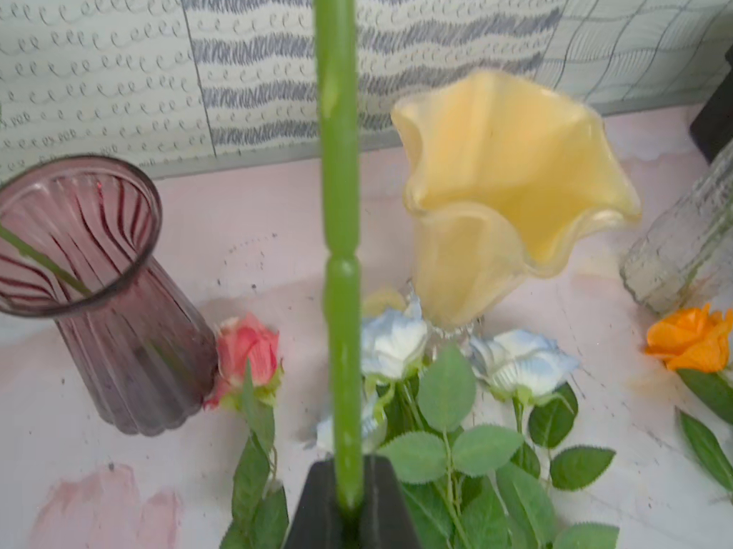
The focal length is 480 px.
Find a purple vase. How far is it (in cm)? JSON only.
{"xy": [82, 206], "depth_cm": 29.1}
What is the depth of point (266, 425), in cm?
36.9
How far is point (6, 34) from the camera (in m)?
0.429
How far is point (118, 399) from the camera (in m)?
0.339
